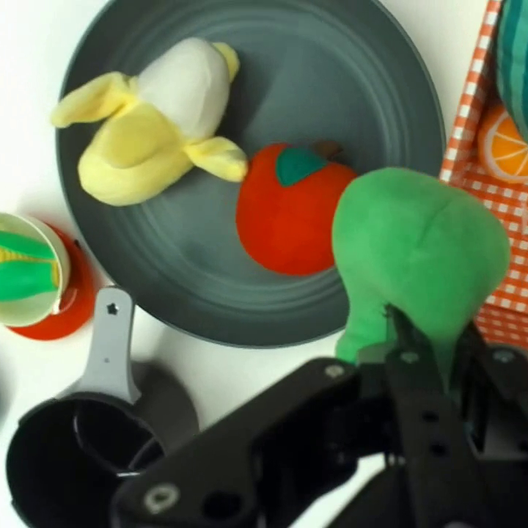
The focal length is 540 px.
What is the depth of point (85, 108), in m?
0.311
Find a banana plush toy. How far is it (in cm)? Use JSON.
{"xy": [160, 107], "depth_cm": 31.2}
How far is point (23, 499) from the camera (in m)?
0.383
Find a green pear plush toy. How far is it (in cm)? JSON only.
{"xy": [421, 246], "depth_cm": 15.2}
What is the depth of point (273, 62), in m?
0.357
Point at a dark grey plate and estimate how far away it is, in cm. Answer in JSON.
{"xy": [333, 83], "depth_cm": 35.7}
